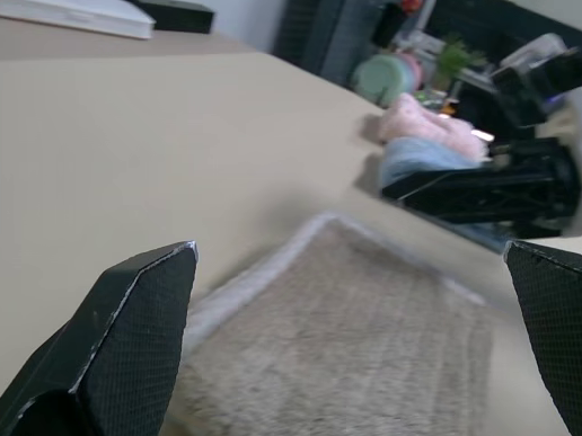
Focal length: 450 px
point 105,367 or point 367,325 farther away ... Point 367,325
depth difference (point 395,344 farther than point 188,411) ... 2.3 inches
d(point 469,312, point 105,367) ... 9.3 inches
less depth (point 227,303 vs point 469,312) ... Point 227,303
